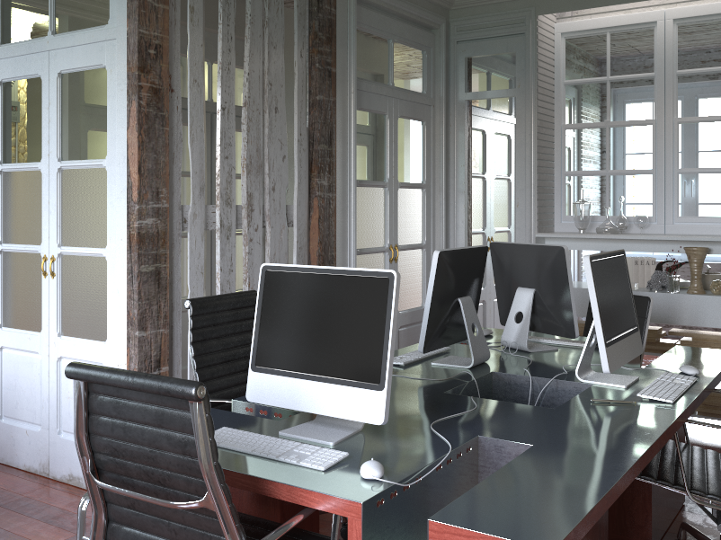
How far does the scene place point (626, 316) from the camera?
3.11m

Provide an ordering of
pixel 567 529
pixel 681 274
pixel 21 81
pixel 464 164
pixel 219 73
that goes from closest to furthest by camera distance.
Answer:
pixel 567 529 < pixel 219 73 < pixel 21 81 < pixel 464 164 < pixel 681 274

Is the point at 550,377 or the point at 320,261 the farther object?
the point at 320,261

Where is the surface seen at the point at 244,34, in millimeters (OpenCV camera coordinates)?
(-884, -1787, 5902)

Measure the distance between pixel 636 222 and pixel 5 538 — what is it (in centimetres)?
401

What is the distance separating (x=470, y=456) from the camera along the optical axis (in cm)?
230

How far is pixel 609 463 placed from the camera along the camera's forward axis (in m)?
2.11

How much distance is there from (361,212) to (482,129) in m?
1.86

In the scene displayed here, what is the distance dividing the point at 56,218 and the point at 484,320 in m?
3.56

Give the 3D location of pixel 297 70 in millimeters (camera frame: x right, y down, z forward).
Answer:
(-339, -1067, 4181)

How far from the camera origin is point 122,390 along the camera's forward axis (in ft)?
6.04

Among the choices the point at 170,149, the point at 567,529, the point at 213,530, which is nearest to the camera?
the point at 567,529

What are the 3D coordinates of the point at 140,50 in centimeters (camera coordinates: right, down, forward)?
(-91, -91, 321)

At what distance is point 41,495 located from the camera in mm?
3876

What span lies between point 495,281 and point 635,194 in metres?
1.92

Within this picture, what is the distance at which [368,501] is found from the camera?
72.4 inches

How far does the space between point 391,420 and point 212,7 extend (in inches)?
160

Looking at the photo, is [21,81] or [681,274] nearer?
[21,81]

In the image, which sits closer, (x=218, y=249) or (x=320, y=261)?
(x=218, y=249)

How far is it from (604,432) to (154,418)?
1.32 m

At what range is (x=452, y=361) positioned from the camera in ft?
11.1

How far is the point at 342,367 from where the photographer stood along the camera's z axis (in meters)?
2.25

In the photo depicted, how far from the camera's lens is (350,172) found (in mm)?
4563
